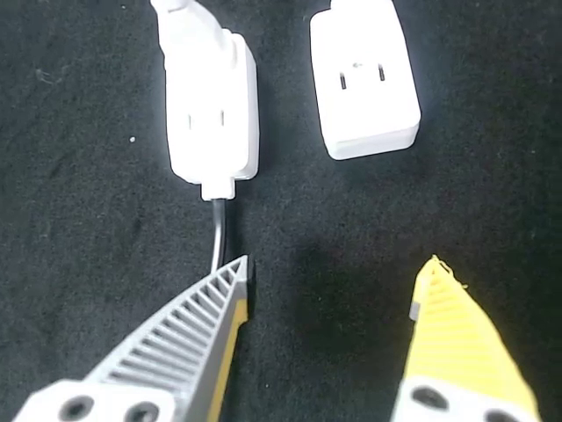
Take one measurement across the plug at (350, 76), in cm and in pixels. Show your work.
True size ≈ 2.9 cm
Opposite edges: (315, 83), (410, 67)
Size in pixels = √((410 - 315)² + (83 - 67)²) = 96 px
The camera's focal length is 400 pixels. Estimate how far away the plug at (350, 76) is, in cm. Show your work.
Depth = focal length · true size / size in pixels = 400 · 2.9 / 96 = 12.1 cm
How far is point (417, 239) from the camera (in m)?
0.135
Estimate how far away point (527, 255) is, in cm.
12.9
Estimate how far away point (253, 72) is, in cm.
14.4
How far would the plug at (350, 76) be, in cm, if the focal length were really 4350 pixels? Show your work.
Depth = focal length · true size / size in pixels = 4350 · 2.9 / 96 = 131.4 cm
